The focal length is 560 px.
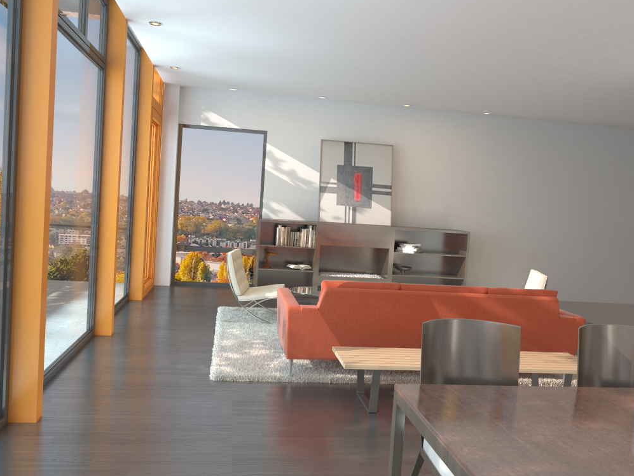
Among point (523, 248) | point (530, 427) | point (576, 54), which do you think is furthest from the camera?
point (523, 248)

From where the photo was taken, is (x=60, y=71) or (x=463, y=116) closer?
(x=60, y=71)

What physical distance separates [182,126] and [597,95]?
19.9 ft

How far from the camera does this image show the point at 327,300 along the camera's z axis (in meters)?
4.51

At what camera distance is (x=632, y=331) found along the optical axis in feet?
9.20

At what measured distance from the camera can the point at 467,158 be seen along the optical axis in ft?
31.7

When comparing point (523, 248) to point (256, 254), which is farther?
point (523, 248)

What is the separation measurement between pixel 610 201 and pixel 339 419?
8284 millimetres

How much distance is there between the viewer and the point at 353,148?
920 cm

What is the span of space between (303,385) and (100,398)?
1530mm

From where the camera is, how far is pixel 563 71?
21.2 ft

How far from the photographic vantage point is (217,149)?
9099 millimetres

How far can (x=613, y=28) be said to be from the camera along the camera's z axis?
4.91 m

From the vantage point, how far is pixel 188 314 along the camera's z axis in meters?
6.91

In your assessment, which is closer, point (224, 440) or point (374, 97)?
point (224, 440)

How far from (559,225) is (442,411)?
345 inches

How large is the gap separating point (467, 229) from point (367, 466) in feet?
23.3

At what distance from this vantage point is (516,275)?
9959 millimetres

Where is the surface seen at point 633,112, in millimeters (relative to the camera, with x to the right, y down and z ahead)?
(4832, -1907, 8617)

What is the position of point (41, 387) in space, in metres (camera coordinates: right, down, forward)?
(-1.74, 0.95, 3.57)

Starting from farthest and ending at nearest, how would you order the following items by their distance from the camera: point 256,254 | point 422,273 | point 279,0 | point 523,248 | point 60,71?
point 523,248
point 422,273
point 256,254
point 279,0
point 60,71

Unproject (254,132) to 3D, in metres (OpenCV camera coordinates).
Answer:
(-1.02, -1.71, 9.14)

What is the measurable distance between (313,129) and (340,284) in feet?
16.8
